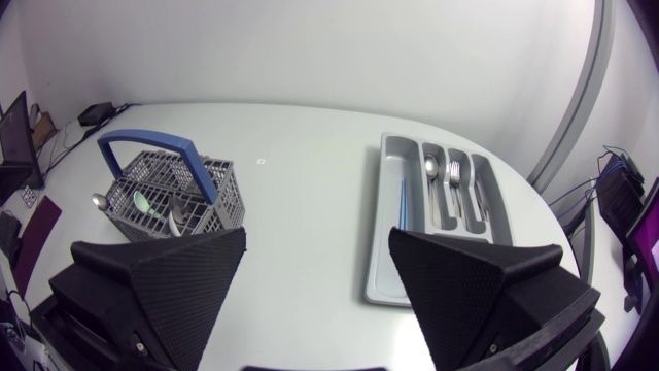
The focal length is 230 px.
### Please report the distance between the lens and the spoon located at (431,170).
In camera coordinates, the spoon located at (431,170) has a depth of 48.0 centimetres.

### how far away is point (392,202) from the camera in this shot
The image puts point (392,202) at a depth of 43.6 centimetres.

